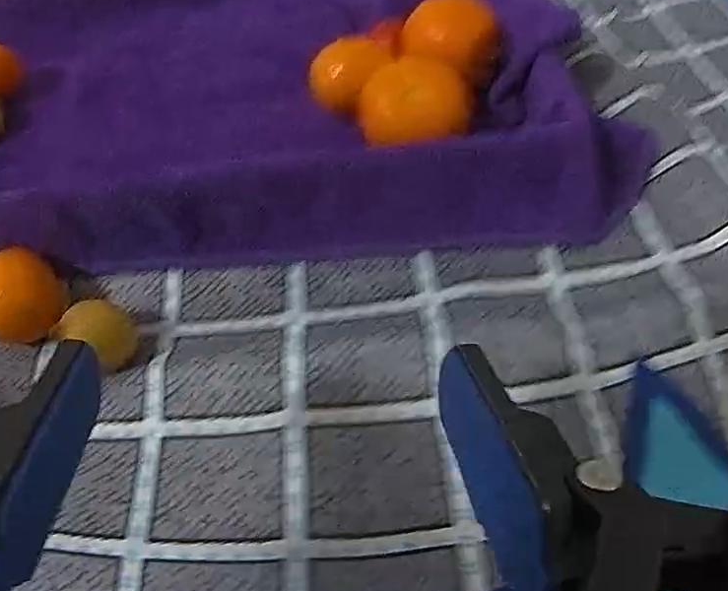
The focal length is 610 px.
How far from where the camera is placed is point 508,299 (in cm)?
18.9

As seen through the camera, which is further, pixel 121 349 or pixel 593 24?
pixel 593 24

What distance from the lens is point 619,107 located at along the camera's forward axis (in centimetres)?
23.4

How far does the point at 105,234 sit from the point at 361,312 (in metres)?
0.09

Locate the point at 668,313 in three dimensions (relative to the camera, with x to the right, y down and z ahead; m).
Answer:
(0.098, 0.009, 0.178)

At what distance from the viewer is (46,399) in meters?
0.09

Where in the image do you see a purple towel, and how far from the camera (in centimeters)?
(200, 79), 26.9 centimeters

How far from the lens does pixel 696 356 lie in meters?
0.17

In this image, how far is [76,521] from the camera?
0.486 feet

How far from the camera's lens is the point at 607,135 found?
22.2 cm

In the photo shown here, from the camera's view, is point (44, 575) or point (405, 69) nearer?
point (44, 575)

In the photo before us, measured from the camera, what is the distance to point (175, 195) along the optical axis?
18.1 cm

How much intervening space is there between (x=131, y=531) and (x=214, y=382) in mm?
51

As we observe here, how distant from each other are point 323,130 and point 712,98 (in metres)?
0.18

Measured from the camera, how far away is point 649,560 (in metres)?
0.07

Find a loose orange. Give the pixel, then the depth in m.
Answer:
[20,293], 0.175 m

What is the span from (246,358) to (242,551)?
0.196 feet

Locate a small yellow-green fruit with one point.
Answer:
(101, 332)

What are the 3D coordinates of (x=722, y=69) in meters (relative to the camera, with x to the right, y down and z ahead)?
(0.179, -0.099, 0.244)

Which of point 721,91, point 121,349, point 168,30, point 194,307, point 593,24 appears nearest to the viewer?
point 121,349
